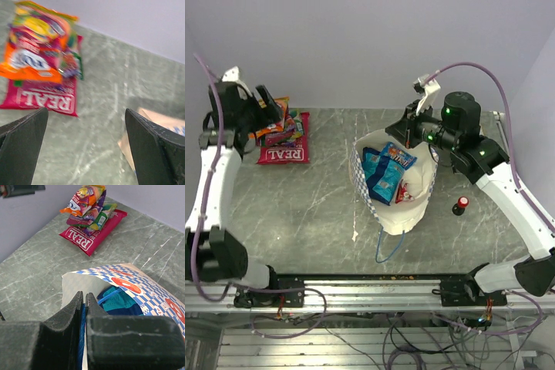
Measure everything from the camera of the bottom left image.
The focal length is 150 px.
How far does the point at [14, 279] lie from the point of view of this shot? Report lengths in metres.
0.647 metres
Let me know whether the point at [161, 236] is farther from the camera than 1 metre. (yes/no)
no
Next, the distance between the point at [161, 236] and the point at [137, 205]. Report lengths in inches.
7.1 inches
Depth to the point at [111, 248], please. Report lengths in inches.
23.9 inches
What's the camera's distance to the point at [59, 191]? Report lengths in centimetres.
73.1 centimetres
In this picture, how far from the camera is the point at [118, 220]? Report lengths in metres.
0.610 metres
